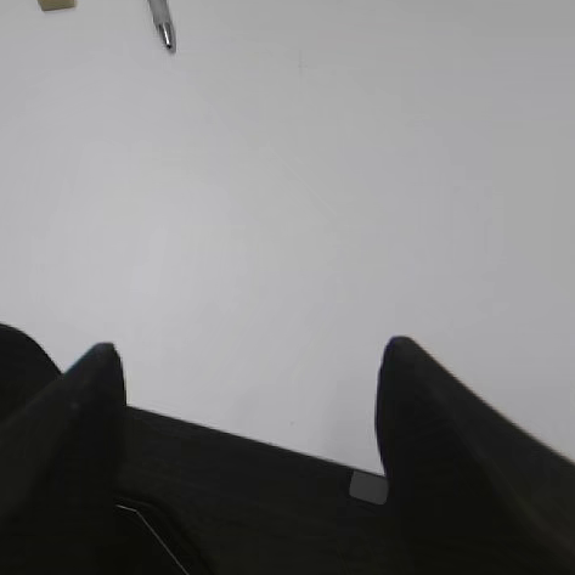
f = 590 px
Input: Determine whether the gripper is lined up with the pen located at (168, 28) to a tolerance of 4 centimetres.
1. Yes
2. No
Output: 2
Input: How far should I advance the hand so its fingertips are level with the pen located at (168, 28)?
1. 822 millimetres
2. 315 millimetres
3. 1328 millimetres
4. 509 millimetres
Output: 2
